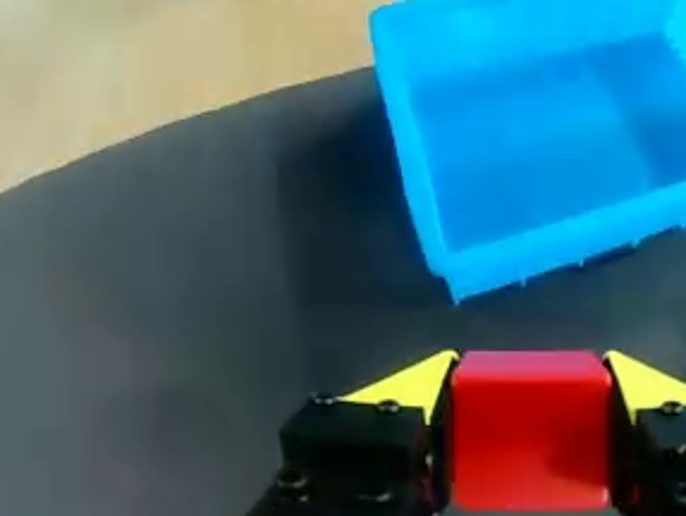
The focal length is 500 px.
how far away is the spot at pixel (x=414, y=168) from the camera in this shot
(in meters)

0.224 m

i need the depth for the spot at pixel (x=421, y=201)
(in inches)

8.5 in

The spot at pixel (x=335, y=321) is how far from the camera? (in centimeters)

28.7 cm

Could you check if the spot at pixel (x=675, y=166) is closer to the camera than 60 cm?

yes

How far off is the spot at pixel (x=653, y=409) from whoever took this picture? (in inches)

2.9 in

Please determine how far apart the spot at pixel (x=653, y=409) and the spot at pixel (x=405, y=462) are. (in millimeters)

44 mm

